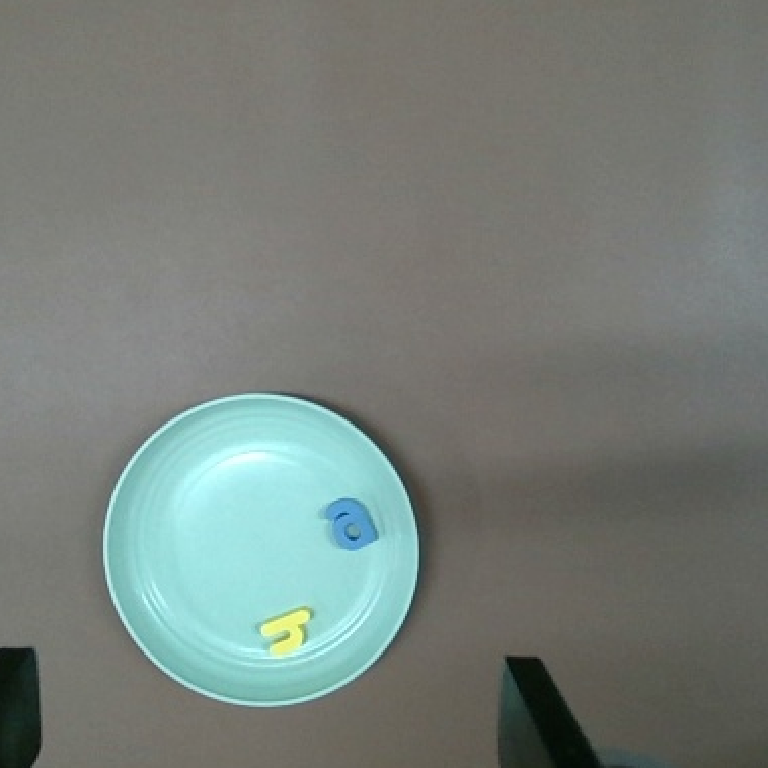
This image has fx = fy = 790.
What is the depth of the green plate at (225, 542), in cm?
50.4
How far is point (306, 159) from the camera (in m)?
0.51
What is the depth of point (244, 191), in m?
0.51
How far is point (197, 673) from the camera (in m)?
0.51
